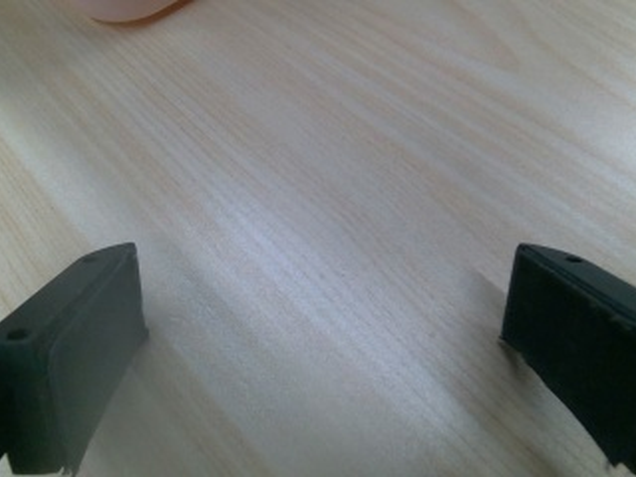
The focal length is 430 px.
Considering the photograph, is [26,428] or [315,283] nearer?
[26,428]

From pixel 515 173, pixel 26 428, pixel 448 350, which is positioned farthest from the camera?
pixel 515 173

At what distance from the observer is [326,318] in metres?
0.104

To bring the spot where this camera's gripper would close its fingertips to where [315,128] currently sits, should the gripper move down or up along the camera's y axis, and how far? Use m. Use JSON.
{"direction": "up", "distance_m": 0.039}

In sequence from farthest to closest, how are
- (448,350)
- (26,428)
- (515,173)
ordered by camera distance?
(515,173) > (448,350) > (26,428)

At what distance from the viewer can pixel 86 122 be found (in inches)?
4.79

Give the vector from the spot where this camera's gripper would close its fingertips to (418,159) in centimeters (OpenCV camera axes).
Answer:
(2.8, -2.9, 1.2)

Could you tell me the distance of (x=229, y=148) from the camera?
0.401ft

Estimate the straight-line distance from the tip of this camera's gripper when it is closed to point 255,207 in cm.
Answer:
2.3

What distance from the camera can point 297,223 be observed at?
114 mm

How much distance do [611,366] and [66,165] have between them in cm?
12.8

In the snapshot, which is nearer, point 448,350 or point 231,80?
point 448,350

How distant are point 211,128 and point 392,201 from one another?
0.184 feet

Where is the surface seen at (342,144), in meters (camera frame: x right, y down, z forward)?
(0.007, -0.027, 0.126)

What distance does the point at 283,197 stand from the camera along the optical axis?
0.117m

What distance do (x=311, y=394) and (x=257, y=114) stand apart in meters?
0.080

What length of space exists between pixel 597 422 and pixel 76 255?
112 millimetres

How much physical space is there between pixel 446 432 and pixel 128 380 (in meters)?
0.071

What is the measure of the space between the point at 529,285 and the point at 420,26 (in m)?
0.104

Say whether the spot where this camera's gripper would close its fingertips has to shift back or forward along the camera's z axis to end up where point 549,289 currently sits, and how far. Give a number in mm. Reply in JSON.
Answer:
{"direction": "back", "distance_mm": 36}

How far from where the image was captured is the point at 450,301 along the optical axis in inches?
4.27

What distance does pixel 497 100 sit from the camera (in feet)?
0.448

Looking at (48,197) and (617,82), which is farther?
(617,82)

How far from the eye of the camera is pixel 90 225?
0.109 meters

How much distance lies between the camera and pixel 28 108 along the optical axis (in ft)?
0.401

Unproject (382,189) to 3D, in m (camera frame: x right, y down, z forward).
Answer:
(0.017, -0.013, 0.120)

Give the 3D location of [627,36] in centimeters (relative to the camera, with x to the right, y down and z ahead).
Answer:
(10.3, -6.8, 15.2)
